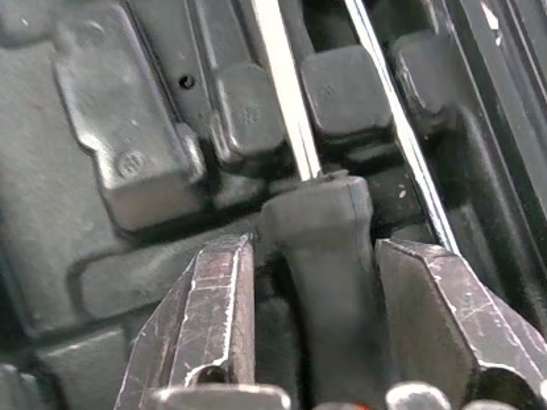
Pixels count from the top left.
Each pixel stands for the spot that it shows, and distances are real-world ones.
The direct distance between pixel (291, 150) and pixel (439, 111) works out to three centimetres.
Pixel (439, 111) sits twelve centimetres from the camera.
Looking through the camera, pixel (92, 272) is about twelve centimetres away.
The camera depth at pixel (23, 132) is twelve centimetres.
When pixel (484, 350) and pixel (291, 150) are compared by camera distance, the farther is pixel (291, 150).
The image puts pixel (380, 343) at a depth of nine centimetres.
Relative to the camera, pixel (214, 129) sits at a depth of eleven centimetres.
Measured point to point, pixel (23, 132) and pixel (380, 343) are nine centimetres apart.
